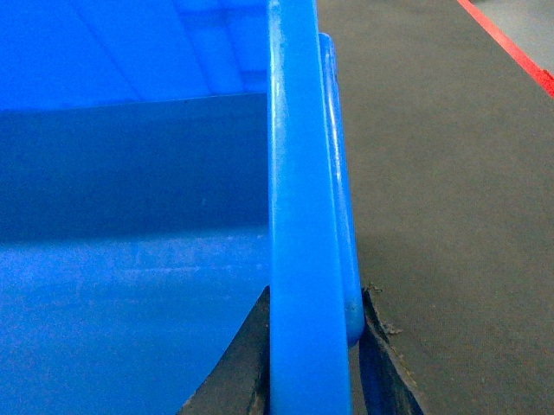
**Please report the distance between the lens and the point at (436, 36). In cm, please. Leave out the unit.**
74

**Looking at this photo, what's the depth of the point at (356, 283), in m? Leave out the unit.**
0.08

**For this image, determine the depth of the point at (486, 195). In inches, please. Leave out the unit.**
16

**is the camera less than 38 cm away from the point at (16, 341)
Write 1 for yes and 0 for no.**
1

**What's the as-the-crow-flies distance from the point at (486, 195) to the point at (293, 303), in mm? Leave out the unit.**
420

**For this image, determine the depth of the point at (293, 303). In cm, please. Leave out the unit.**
7

